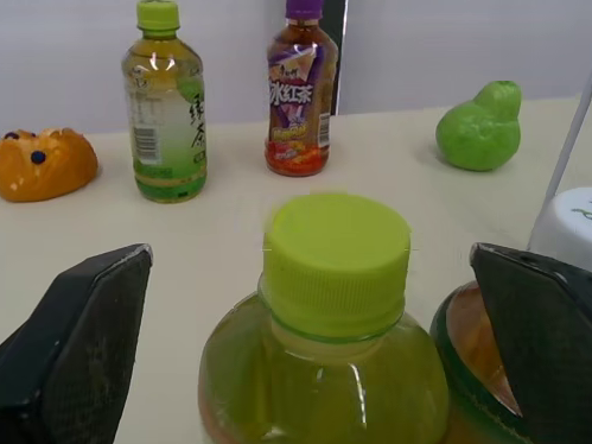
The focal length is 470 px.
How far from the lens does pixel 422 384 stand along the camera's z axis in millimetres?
105

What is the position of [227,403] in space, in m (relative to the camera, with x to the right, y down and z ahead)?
(-0.015, 0.040, 0.104)

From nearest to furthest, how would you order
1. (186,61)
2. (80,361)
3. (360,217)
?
(80,361) → (360,217) → (186,61)

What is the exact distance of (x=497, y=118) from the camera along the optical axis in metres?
0.43

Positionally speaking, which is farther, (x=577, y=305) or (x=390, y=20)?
(x=390, y=20)

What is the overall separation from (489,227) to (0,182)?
401mm

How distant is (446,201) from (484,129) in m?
0.08

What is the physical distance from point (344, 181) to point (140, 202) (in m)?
0.18

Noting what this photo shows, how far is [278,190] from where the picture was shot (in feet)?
1.37

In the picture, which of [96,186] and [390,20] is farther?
[390,20]

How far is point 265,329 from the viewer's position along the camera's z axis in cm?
10.5

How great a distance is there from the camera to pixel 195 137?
0.37 meters

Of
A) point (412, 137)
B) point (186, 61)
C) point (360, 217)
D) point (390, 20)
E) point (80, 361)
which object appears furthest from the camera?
point (390, 20)

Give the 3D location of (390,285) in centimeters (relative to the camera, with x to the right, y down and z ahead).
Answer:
(1.7, 1.1, 8.5)

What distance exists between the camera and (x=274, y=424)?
98 millimetres

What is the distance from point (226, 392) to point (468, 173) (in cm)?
40.7

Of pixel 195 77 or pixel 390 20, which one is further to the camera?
pixel 390 20

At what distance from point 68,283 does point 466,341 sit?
0.09 meters

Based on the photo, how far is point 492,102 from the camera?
43.1 cm

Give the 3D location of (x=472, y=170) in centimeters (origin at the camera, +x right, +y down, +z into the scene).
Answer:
(17.2, -5.1, 46.4)

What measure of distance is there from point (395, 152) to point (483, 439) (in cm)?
40.9

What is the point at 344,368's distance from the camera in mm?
97

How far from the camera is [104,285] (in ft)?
0.24
